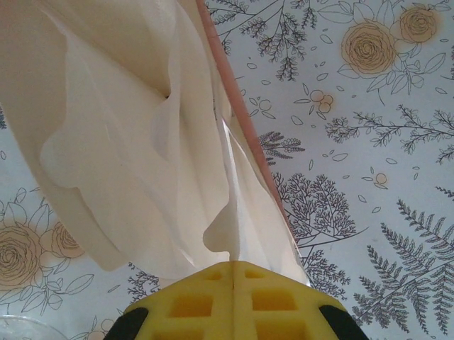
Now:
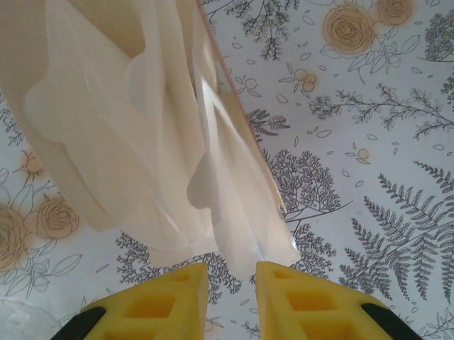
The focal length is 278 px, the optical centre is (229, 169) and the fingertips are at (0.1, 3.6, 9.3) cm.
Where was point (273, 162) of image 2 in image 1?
[286, 186]
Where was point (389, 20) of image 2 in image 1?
[412, 38]
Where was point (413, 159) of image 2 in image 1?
[436, 184]
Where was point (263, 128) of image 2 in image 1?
[277, 151]
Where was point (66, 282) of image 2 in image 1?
[78, 301]
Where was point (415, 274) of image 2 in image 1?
[435, 306]
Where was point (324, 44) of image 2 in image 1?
[342, 63]
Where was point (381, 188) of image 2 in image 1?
[399, 214]
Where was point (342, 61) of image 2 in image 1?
[361, 81]
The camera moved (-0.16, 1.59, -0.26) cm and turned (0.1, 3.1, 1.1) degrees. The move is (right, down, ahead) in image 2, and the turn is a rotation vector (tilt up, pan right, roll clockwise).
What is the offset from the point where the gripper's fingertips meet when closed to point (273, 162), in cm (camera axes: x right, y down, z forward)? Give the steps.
Match in image 1: (286, 186)
Lens distortion: small
Without the rotation = (286, 186) rotated by (-0.1, -3.1, -1.1) degrees = (271, 185)
Disparity in y = 185 − 162 = 23 px
Pixels from centre = 185 − 169 = 16 px
Depth = (focal length × move down − pixels from centre × move ahead) / disparity = (278 × 1.59 − 16 × (-0.26)) / 23 = (442.02 − (-4.16)) / 23 = 446.18 / 23 = 19.4 cm
Right of the camera = (x − centre x) × depth / focal length = (273 − 229) × 19.4 / 278 = 3.1 cm
Down from the camera = (y − centre y) × depth / focal length = (162 − 169) × 19.4 / 278 = -0.5 cm
From the fingertips = (right, down, depth) − fingertips = (3.1, -0.5, 19.4) − (0.1, 3.6, 9.3) = (3.0, -4.1, 10.1) cm
Between the fingers? no
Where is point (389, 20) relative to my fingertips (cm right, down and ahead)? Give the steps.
Match in image 1: (412, 38)
Lens distortion: small
Without the rotation = (412, 38) rotated by (-0.1, -3.1, -1.1) degrees = (389, 40)
Disparity in y = 40 − 20 = 20 px
Pixels from centre = 40 − 169 = -129 px
Depth = (focal length × move down − pixels from centre × move ahead) / disparity = (278 × 1.59 − (-129) × (-0.26)) / 20 = (442.02 − 33.54) / 20 = 408.48 / 20 = 20.4 cm
Right of the camera ≈ 11.9 cm
Down from the camera ≈ -11.1 cm
From the fingertips = (right, down, depth) − fingertips = (11.9, -11.1, 20.4) − (0.1, 3.6, 9.3) = (11.8, -14.7, 11.1) cm
Between the fingers? no
